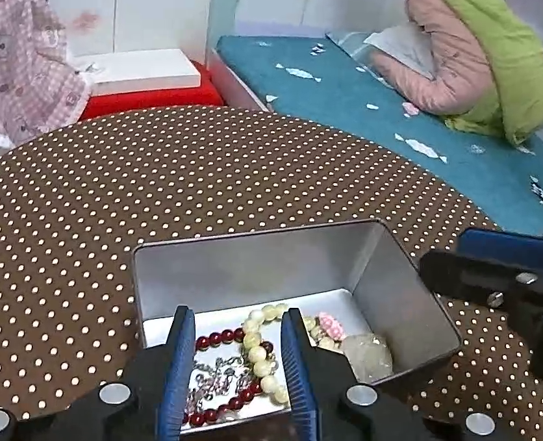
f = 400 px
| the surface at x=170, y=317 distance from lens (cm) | 23 |
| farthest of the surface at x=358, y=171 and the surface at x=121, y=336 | surface at x=358, y=171 |
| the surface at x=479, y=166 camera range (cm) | 109 |
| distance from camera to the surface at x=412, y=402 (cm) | 21 |
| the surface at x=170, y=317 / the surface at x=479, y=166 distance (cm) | 112 |
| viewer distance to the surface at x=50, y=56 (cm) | 101 |
